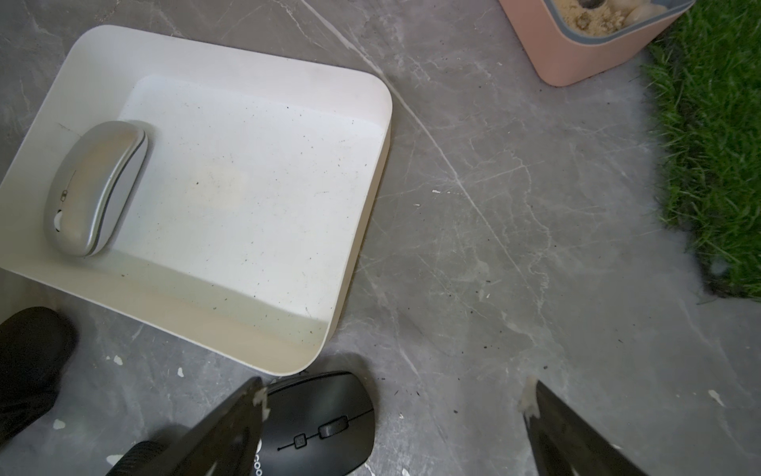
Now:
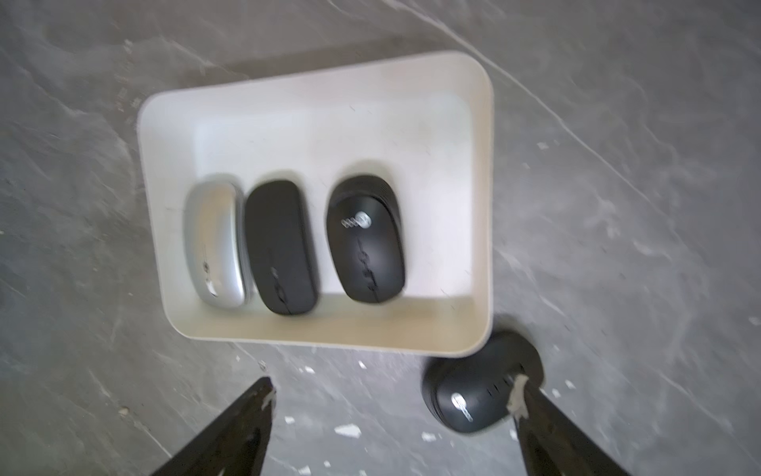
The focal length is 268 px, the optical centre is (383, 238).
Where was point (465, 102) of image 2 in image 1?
[378, 132]
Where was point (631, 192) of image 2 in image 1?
[507, 261]
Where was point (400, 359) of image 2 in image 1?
[226, 380]
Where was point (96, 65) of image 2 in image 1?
[85, 2]
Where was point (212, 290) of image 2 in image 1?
[56, 224]
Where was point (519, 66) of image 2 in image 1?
[431, 120]
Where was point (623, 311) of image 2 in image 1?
[481, 392]
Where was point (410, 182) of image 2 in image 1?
[308, 184]
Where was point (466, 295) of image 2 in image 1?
[323, 319]
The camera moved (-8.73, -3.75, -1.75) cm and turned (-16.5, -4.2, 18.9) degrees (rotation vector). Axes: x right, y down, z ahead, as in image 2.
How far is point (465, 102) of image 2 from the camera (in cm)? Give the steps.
Match in image 1: (378, 132)
Lens distortion: small, but non-square pixels can throw off triangulation
Depth ~ 20.4 cm
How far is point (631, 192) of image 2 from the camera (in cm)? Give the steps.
Match in image 1: (507, 261)
Lens distortion: small
Without the rotation = (507, 261) rotated by (16.5, 4.2, -18.9) degrees = (525, 135)
Shift in x = 525 - 631 = -106 px
Pixels from centre = 525 - 383 = 142 px
Depth = (focal length * move right - pixels from centre * move ahead) / shift = (268 * (-8.73) - 142 * (-1.75)) / (-106) = (-2339.64 - (-248.5)) / (-106) = -2091.14 / (-106) = 19.7 cm
